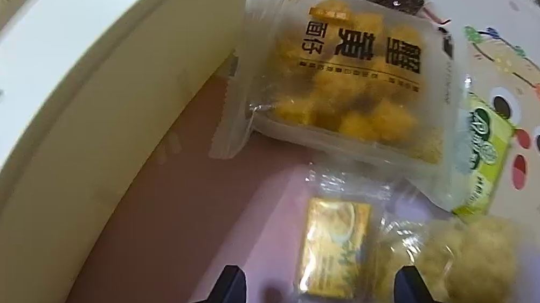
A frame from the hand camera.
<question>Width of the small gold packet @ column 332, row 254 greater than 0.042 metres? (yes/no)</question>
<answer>no</answer>
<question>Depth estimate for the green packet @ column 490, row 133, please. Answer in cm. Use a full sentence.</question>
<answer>The green packet @ column 490, row 133 has a depth from the camera of 17.1 centimetres.</answer>
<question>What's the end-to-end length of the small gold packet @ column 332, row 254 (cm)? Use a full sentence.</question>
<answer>From one end to the other, the small gold packet @ column 332, row 254 is roughly 4.1 centimetres.</answer>
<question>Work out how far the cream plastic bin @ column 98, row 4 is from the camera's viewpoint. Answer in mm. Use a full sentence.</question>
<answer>The cream plastic bin @ column 98, row 4 lies at roughly 162 millimetres from the camera.</answer>
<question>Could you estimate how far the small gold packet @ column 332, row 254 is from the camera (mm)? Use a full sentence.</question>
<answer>The range from the camera to the small gold packet @ column 332, row 254 is 136 millimetres.</answer>
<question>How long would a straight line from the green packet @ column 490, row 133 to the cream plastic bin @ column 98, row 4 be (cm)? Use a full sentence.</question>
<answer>The real-world distance between the green packet @ column 490, row 133 and the cream plastic bin @ column 98, row 4 is approximately 26.6 centimetres.</answer>
